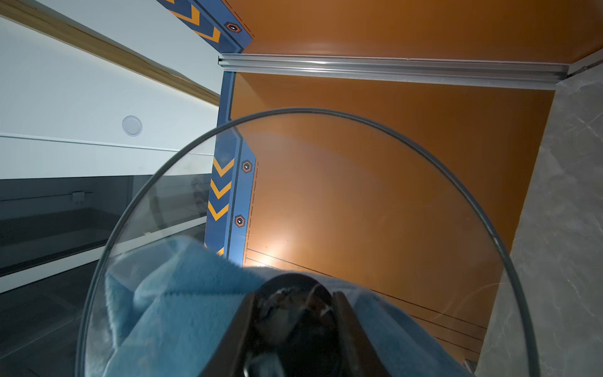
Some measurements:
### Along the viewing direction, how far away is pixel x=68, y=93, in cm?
118.4 cm

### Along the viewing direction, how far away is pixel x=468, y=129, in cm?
56.7 cm

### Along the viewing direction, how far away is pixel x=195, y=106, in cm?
200.5 cm

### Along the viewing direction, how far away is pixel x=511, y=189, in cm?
54.3 cm

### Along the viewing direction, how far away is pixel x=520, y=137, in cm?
53.3 cm

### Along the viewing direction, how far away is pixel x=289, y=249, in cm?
74.8 cm

